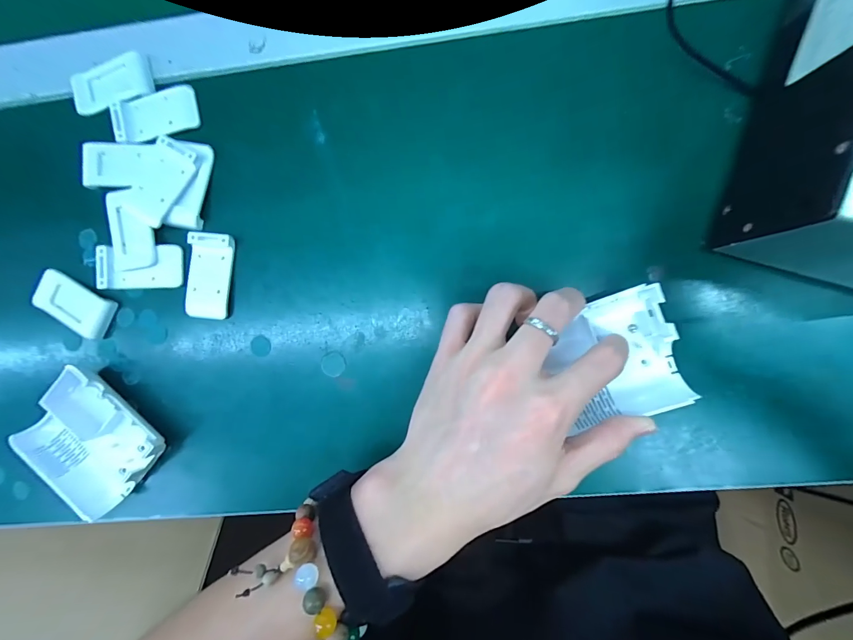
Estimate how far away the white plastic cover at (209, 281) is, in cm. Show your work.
Edge pixels: (211, 232), (208, 319)
Physical size ≈ 5.8 cm
Size in the image = √((211 − 208)² + (319 − 232)²) = 87 px
Focal length ≈ 360 px
Depth = focal length × physical size / size in the image = 360 × 5.8 / 87 = 24.0 cm
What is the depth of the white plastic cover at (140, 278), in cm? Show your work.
Edge pixels: (95, 268), (183, 266)
Physical size ≈ 6.0 cm
Size in the image = √((183 − 95)² + (268 − 266)²) = 88 px
Depth = focal length × physical size / size in the image = 360 × 6.0 / 88 = 24.5 cm
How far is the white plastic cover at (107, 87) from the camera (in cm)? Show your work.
Edge pixels: (73, 97), (150, 69)
Physical size ≈ 5.5 cm
Size in the image = √((150 − 73)² + (97 − 69)²) = 82 px
Depth = focal length × physical size / size in the image = 360 × 5.5 / 82 = 24.1 cm
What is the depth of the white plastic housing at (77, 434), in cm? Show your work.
Edge pixels: (39, 400), (133, 490)
Physical size ≈ 8.7 cm
Size in the image = √((133 − 39)² + (490 − 400)²) = 130 px
Depth = focal length × physical size / size in the image = 360 × 8.7 / 130 = 24.1 cm
